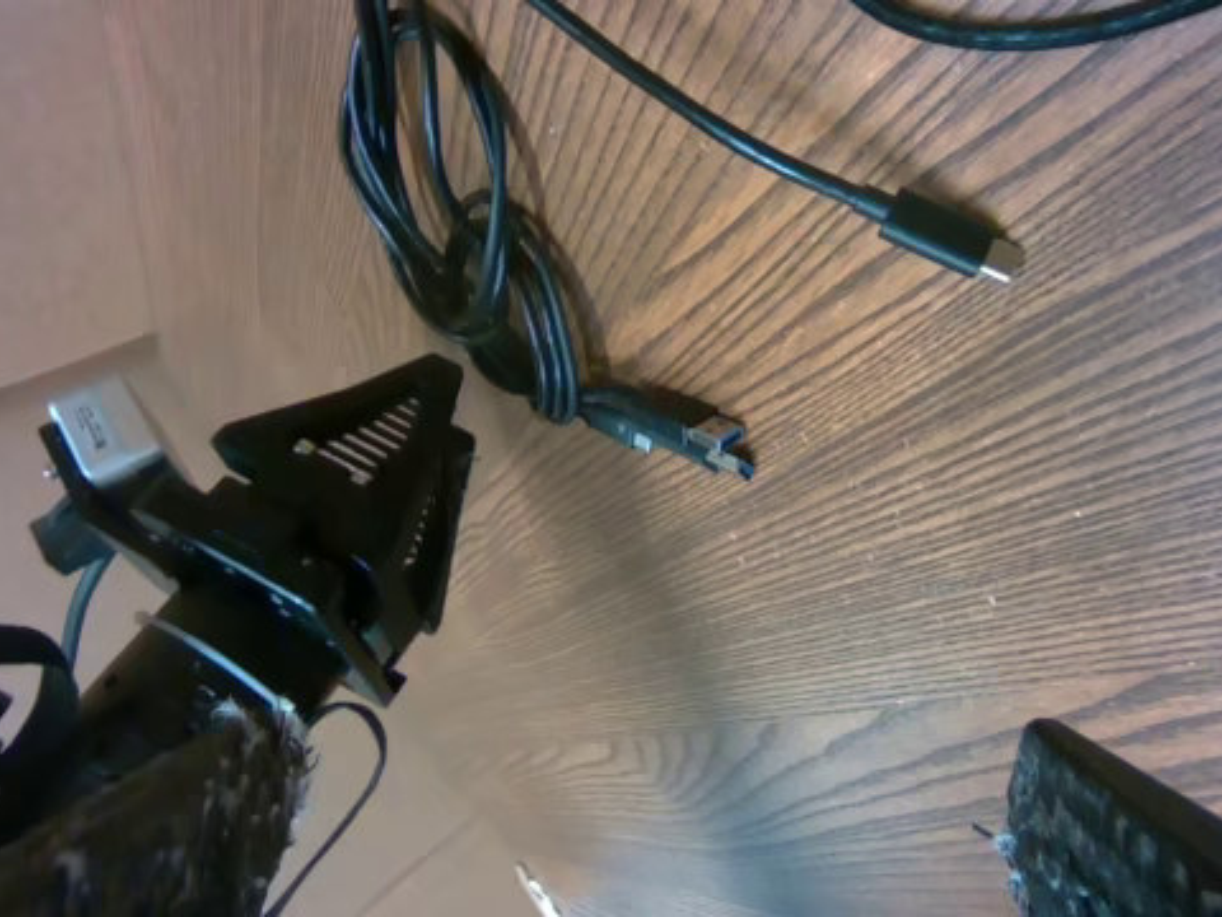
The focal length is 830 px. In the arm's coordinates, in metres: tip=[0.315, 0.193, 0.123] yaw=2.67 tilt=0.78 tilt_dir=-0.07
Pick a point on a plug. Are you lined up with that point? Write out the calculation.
Plug: pixel (653, 419)
Going straight down, the gripper lands at: (1101, 314)
Gap right in the picture ≈ -0.123 m
Gap up in the picture ≈ -0.090 m
Picture right, in the arm's axes = (cos(yaw), sin(yaw)) = (cos(2.67), sin(2.67)) = (-0.891, 0.454)
Picture up, in the arm's axes = (-sin(yaw), cos(yaw)) = (-0.454, -0.891)
Move = gap right · picture right + gap up · picture up = -0.123 · (-0.891, 0.454) + (-0.090) · (-0.454, -0.891) = (0.150, 0.024) m
Goal = tip + move = (0.315, 0.193) + (0.150, 0.024) = (0.465, 0.217) m
Distance to move = √(0.150² + 0.024²) = 0.152 m
Lined up (within 0.02 m)? 0.152 ≥ 0.02, so no
